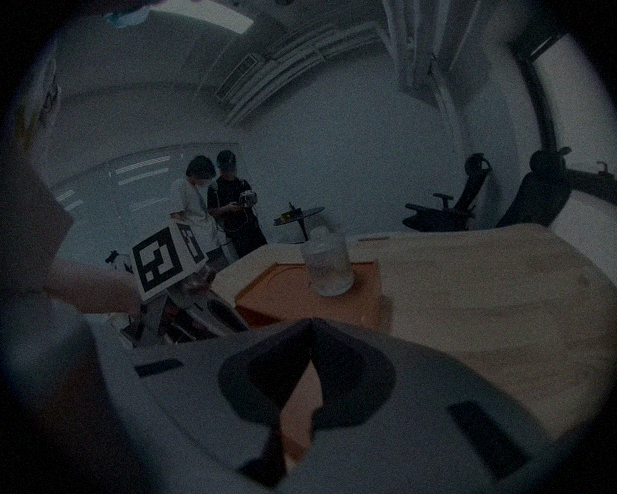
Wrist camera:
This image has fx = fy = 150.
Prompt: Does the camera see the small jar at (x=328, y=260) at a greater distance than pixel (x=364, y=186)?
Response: No

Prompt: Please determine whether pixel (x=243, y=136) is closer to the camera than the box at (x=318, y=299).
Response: No

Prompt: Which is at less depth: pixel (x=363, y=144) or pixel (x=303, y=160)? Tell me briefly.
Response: Should be pixel (x=363, y=144).

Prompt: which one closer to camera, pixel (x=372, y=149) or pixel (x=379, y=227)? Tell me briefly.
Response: Pretty sure it's pixel (x=372, y=149).

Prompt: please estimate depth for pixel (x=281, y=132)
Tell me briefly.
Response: 2.02 metres from the camera.

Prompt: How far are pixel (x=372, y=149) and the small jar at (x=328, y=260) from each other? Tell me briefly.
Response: That's roughly 2.02 metres.

